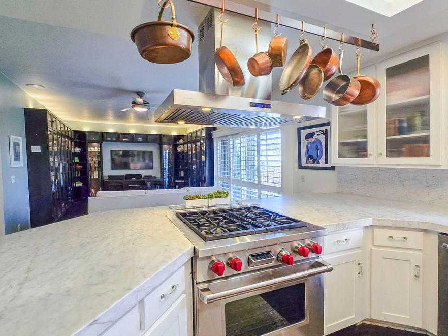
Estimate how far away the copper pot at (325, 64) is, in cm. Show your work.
Endpoints: (318, 53), (334, 73)
Real size ≈ 16.2 cm
Apparent size = sqrt((334 - 318)^2 + (73 - 53)^2) = 26 px
Focal length ≈ 260 px
Distance = focal length * real size / apparent size = 260 * 16.2 / 26 = 162.0 cm
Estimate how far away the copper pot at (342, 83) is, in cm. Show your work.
Endpoints: (343, 52), (322, 97)
Real size ≈ 32.2 cm
Apparent size = sqrt((343 - 322)^2 + (97 - 52)^2) = 50 px
Distance = focal length * real size / apparent size = 260 * 32.2 / 50 = 167.4 cm
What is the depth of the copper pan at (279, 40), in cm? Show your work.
Endpoints: (278, 15), (272, 66)
Real size ≈ 29.2 cm
Apparent size = sqrt((278 - 272)^2 + (66 - 15)^2) = 51 px
Distance = focal length * real size / apparent size = 260 * 29.2 / 51 = 148.9 cm
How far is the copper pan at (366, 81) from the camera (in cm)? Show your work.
Endpoints: (360, 53), (355, 105)
Real size ≈ 34.9 cm
Apparent size = sqrt((360 - 355)^2 + (105 - 53)^2) = 52 px
Distance = focal length * real size / apparent size = 260 * 34.9 / 52 = 174.5 cm
